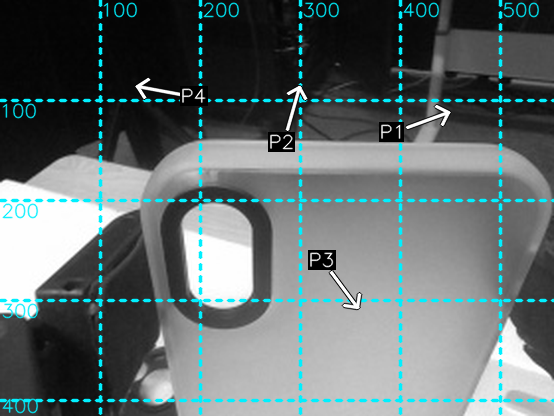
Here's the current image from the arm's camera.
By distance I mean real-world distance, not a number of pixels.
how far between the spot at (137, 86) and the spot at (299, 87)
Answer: Somewhere around 0.68 m.
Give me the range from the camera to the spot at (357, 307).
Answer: It's about 0.08 m away.
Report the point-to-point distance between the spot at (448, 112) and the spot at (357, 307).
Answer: Roughly 1.91 m in a straight line.
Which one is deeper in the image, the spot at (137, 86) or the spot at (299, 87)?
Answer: The spot at (299, 87), by depth.
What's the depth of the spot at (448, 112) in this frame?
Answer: Somewhere near 1.80 m.
